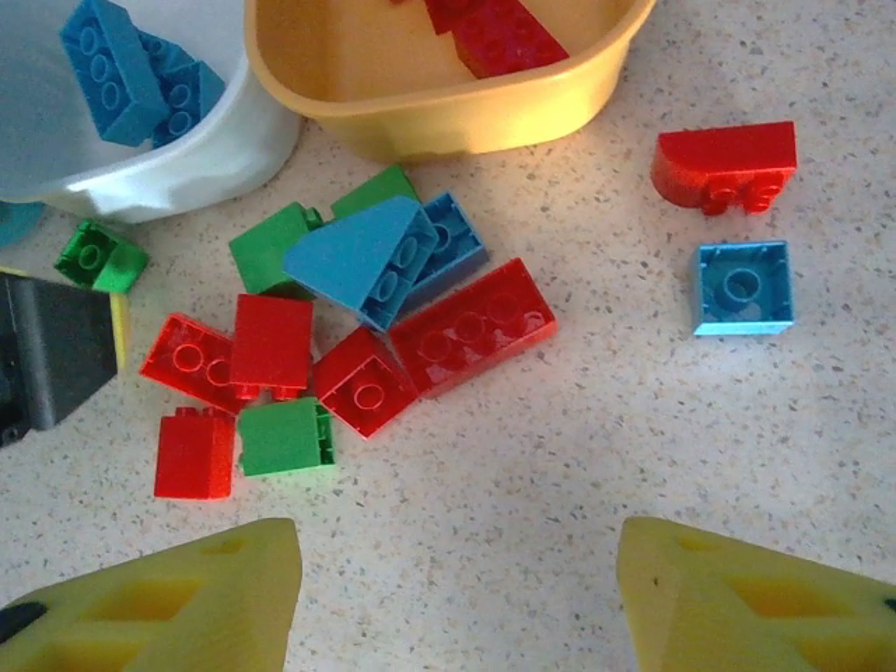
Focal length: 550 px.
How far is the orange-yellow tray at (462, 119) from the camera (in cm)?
22.0
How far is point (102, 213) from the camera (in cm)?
27.3
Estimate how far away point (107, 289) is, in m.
0.29
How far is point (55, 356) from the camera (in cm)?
20.4
